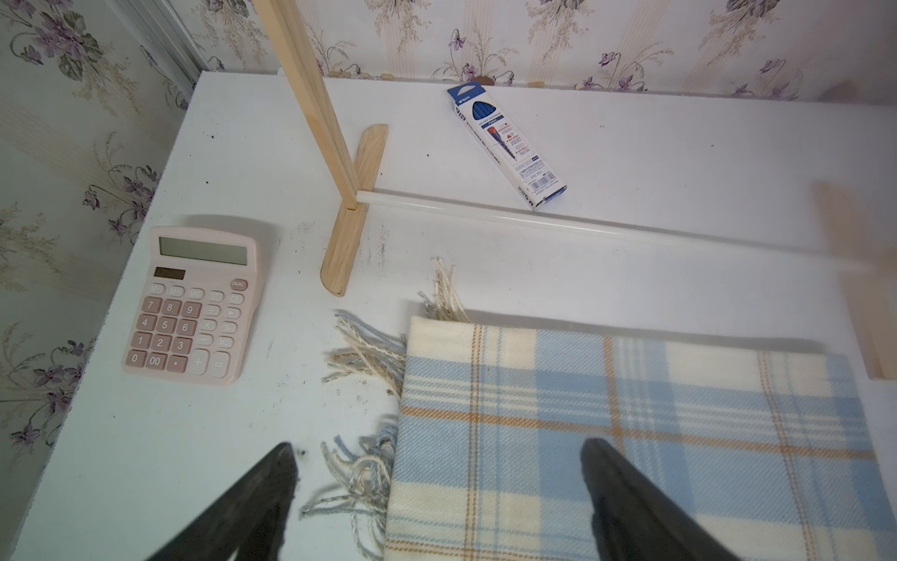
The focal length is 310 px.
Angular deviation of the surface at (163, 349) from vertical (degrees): 80
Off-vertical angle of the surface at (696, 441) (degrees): 90
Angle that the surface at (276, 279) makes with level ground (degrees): 0
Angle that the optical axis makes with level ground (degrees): 70
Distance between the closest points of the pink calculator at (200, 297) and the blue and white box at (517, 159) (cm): 28.9
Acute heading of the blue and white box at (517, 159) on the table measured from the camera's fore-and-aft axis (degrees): 36
